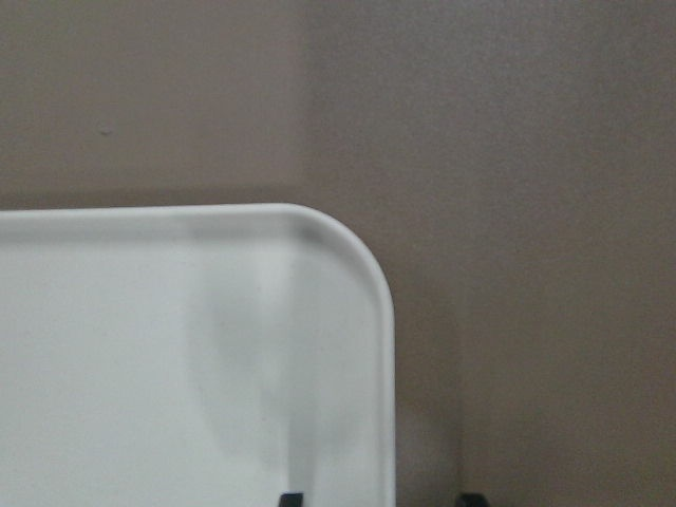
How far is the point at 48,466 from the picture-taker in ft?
0.539

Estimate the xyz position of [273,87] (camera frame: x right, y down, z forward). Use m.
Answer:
(-0.021, -0.053, 0.157)

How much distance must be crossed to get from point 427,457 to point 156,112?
0.145m

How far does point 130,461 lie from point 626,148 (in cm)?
18.1

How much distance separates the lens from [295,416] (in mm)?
154

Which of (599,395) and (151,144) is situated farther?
(151,144)

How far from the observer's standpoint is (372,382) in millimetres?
149

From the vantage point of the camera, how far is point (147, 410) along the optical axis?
0.160 meters

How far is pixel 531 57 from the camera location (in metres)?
0.141

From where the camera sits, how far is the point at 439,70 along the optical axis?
0.481 feet

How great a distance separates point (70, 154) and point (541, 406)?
0.178m

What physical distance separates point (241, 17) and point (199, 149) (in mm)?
45

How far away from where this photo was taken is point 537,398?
14.7 centimetres

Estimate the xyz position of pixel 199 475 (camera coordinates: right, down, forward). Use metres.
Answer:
(-0.045, 0.072, 0.157)

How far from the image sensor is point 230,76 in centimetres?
16.0

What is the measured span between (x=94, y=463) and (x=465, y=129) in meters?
0.161

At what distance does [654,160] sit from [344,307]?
9.8 centimetres

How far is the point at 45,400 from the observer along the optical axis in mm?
165

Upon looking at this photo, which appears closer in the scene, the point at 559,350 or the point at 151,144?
the point at 559,350

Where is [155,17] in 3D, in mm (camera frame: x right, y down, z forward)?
(-62, -79, 164)
